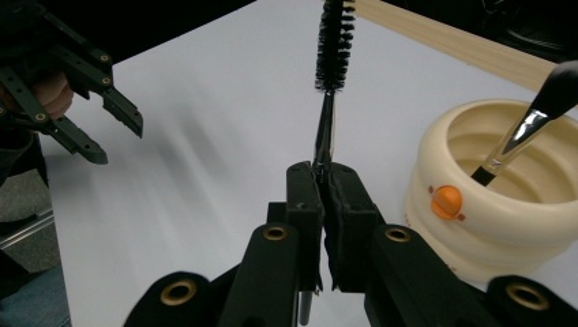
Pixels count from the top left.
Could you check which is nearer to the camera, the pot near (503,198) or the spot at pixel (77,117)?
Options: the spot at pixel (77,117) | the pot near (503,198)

the pot near (503,198)

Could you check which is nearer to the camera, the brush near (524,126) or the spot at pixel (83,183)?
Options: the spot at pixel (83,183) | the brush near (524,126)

the brush near (524,126)

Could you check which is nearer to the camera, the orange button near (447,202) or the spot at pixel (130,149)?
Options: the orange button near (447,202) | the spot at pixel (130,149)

the orange button near (447,202)

